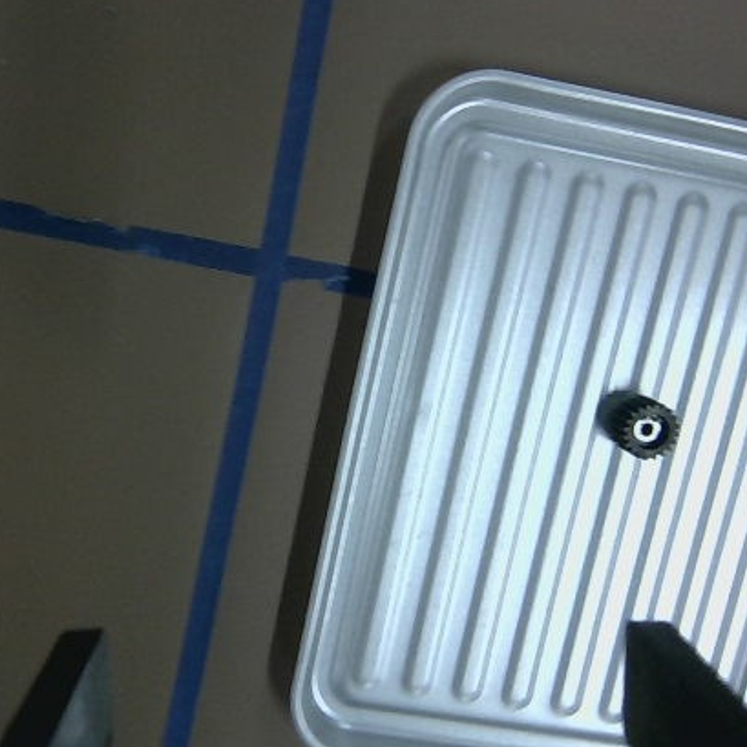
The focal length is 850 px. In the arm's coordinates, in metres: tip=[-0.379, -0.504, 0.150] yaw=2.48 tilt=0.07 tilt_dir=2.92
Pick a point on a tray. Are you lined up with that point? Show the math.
Tray: pixel (592, 243)
Going straight down, the gripper lands at: (303, 462)
Gap right in the image ~ 0.107 m
Gap up in the image ~ 0.078 m
Image right, in the arm's axes = (cos(yaw), sin(yaw)) = (cos(2.48), sin(2.48)) = (-0.789, 0.614)
Image up, in the arm's axes = (-sin(yaw), cos(yaw)) = (-0.614, -0.789)
Move = gap right * image right + gap up * image up = 0.107 * (-0.789, 0.614) + 0.078 * (-0.614, -0.789) = (-0.132, 0.004) m
Goal = tip + move = (-0.379, -0.504) + (-0.132, 0.004) = (-0.511, -0.500) m
Length of the move = sqrt((-0.132)**2 + 0.004**2) = 0.132 m
Lined up (within 0.02 m)? 0.132 >= 0.02, so no
